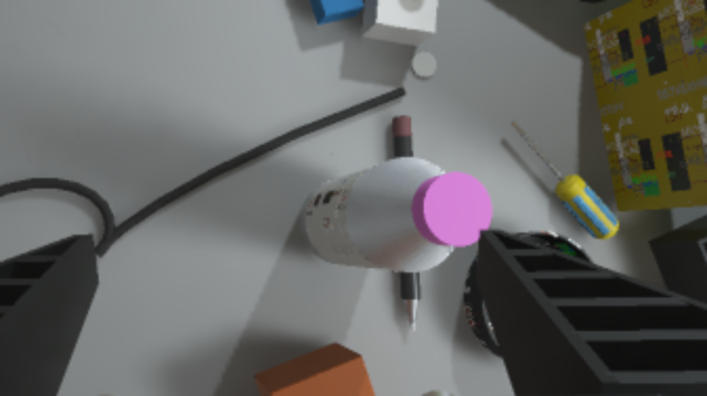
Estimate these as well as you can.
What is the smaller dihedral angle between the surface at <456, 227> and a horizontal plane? 0°
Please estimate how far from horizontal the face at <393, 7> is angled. 0°
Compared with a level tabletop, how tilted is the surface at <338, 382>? 0°
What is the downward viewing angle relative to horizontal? 72°
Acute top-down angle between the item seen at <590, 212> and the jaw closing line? 48°
